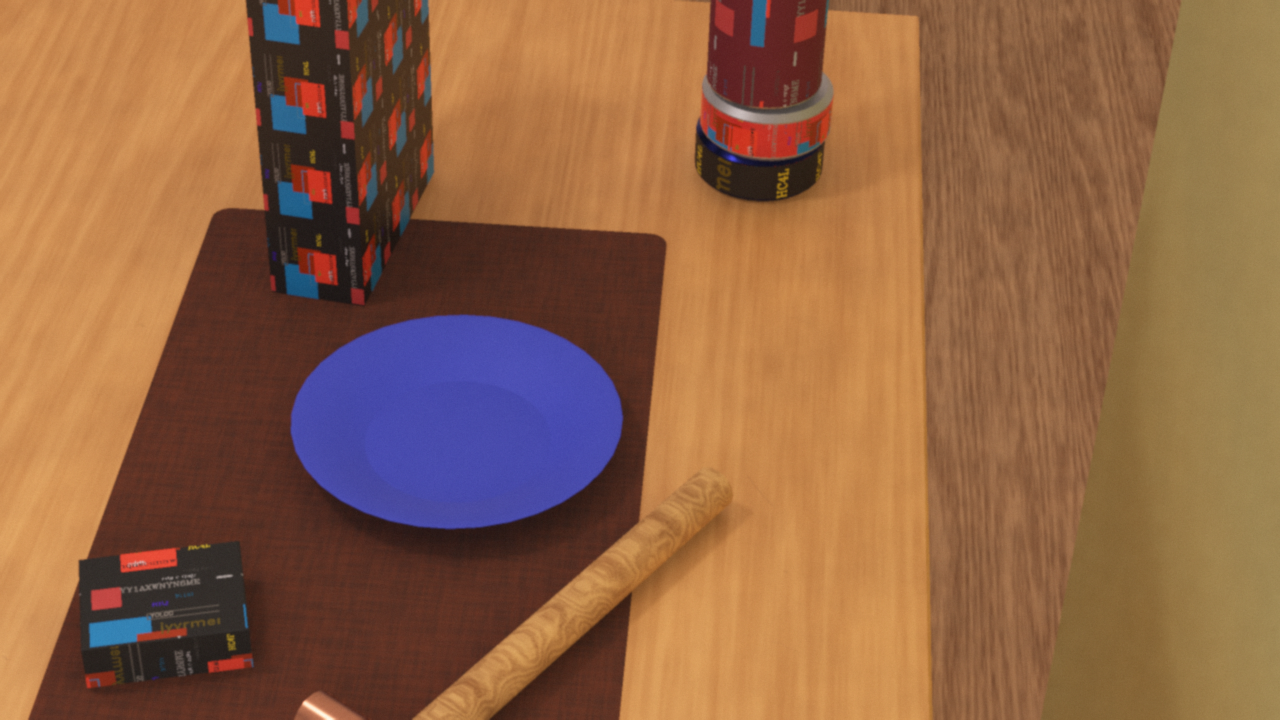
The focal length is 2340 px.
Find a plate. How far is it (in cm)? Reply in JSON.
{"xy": [456, 421], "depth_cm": 133.6}
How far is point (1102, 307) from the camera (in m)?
3.019
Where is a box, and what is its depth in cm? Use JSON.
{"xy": [163, 614], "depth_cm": 117.5}
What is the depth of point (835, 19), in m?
1.708
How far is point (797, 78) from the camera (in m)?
1.465
